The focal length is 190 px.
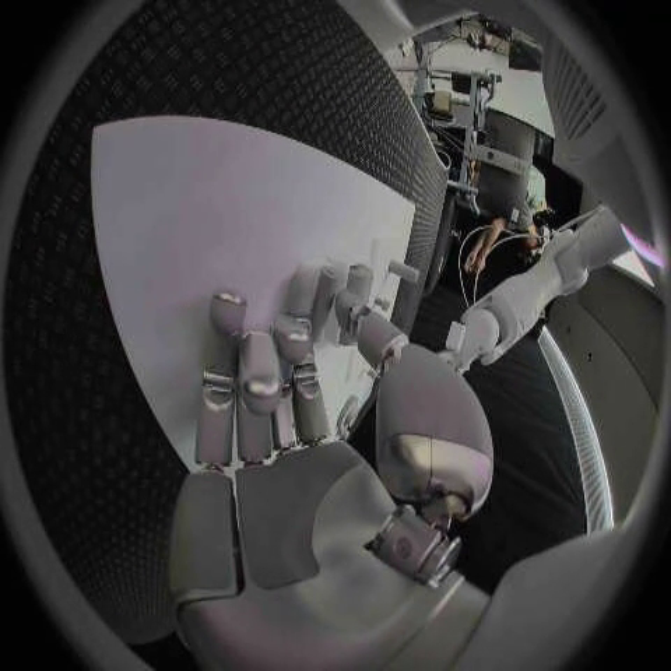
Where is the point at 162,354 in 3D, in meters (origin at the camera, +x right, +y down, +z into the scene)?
(-0.083, 0.008, 0.071)

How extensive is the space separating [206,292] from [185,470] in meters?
0.106

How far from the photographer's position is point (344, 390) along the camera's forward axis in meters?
0.292

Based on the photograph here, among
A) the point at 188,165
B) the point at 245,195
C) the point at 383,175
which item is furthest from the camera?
the point at 383,175

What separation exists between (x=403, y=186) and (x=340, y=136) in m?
0.160

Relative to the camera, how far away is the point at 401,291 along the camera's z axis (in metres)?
0.399

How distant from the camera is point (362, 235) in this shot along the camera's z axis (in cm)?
17.6

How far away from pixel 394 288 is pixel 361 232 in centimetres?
18.7

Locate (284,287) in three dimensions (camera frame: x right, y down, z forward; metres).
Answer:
(-0.031, -0.025, 0.123)

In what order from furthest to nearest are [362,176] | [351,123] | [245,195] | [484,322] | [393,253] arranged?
[484,322] → [393,253] → [362,176] → [351,123] → [245,195]

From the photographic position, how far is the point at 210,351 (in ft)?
0.307

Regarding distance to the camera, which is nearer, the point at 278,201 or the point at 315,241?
the point at 278,201

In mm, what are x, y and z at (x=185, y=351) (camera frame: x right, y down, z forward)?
(-76, 8, 81)

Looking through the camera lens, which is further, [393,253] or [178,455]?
[393,253]

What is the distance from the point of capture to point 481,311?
0.329m

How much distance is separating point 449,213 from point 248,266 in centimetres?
151.1

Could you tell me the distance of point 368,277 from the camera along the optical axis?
150mm

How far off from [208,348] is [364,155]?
176 millimetres

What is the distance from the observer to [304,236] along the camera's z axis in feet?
0.395

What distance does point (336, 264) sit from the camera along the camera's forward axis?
159 millimetres

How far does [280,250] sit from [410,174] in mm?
252

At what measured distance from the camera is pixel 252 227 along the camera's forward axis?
8.9 cm

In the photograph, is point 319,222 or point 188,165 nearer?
point 188,165
